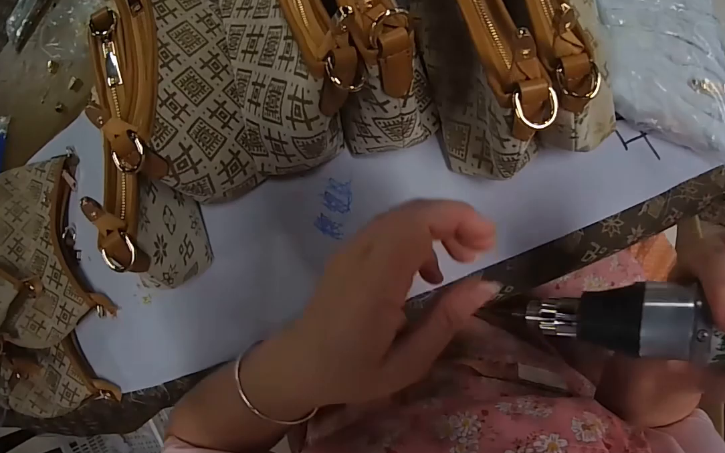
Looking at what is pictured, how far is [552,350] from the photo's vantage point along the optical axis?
40.2cm

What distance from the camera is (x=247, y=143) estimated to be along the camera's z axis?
0.327 metres

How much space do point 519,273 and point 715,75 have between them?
0.272 meters

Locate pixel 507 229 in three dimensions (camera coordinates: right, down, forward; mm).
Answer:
(121, 3, 329)

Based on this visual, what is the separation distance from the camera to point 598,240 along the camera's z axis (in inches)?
12.44

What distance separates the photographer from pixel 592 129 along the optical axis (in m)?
0.279

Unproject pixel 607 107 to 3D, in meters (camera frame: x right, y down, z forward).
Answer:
(0.193, -0.095, 0.275)

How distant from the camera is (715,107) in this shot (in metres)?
0.256

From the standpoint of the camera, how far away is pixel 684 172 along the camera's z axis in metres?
0.296

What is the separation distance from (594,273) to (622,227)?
0.154 m

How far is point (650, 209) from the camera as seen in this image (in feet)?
0.998

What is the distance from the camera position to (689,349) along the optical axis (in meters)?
0.123

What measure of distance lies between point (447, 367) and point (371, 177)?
0.192 metres

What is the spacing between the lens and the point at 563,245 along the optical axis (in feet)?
1.051

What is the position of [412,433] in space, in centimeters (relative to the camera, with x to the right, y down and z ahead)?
(2.8, 13.3, 23.9)
